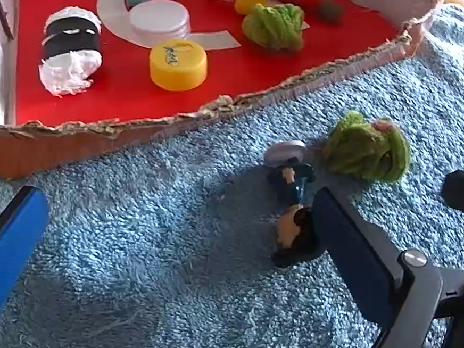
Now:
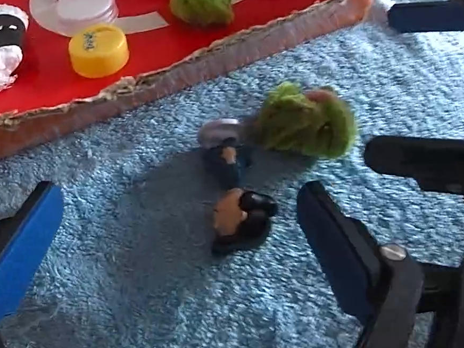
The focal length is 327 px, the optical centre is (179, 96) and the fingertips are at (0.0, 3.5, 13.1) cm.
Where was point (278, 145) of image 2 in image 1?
[343, 169]
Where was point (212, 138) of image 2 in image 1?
[278, 157]
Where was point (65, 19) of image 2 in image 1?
[139, 29]
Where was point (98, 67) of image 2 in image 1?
[177, 81]
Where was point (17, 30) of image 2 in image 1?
[94, 35]
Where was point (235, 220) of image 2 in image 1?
[292, 234]
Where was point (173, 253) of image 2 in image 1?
[245, 263]
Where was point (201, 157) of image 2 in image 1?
[266, 175]
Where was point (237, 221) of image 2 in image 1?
[293, 235]
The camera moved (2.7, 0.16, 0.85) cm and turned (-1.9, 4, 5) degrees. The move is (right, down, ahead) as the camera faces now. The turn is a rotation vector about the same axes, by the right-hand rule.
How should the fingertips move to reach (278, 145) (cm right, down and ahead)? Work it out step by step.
In image 1: (343, 169)
Lens distortion: too large to triangulate
Depth ≈ 12.9 cm
Right of the camera ≈ 4.1 cm
Down from the camera ≈ 2.0 cm
Offset = (right, down, depth) - fingertips = (4.1, 2.0, 12.9) - (0.0, 3.5, 13.1) = (4.1, -1.5, -0.2) cm
Would the fingertips close on that exact spot? maybe
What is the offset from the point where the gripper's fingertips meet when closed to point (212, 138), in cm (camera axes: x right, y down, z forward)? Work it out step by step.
In image 1: (278, 157)
Lens distortion: too large to triangulate
Depth ≈ 13.8 cm
Right of the camera = (x - centre x) * depth / focal length = (212 - 179) * 13.8 / 327 = 1.4 cm
Down from the camera = (y - centre y) * depth / focal length = (138 - 96) * 13.8 / 327 = 1.8 cm
Offset = (right, down, depth) - fingertips = (1.4, 1.8, 13.8) - (0.0, 3.5, 13.1) = (1.4, -1.7, 0.7) cm
Would the fingertips close on that exact spot? maybe
